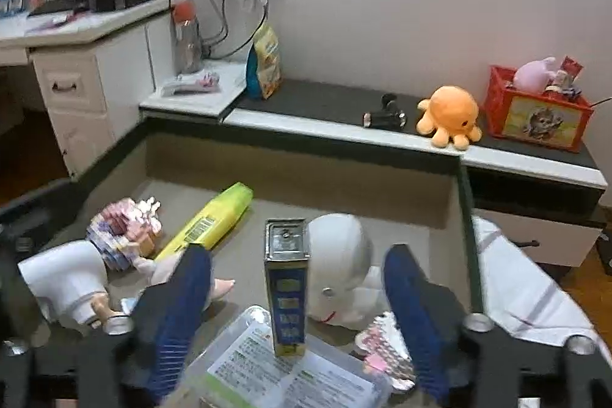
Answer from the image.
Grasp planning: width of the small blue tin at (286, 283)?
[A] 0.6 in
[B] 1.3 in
[A] 0.6 in

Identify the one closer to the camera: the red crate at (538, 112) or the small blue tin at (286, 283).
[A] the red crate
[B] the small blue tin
[B] the small blue tin

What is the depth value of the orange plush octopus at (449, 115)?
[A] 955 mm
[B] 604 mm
[A] 955 mm

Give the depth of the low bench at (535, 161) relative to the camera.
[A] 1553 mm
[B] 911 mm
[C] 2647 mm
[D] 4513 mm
[B] 911 mm

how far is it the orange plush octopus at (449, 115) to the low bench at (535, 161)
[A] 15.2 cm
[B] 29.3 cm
[B] 29.3 cm

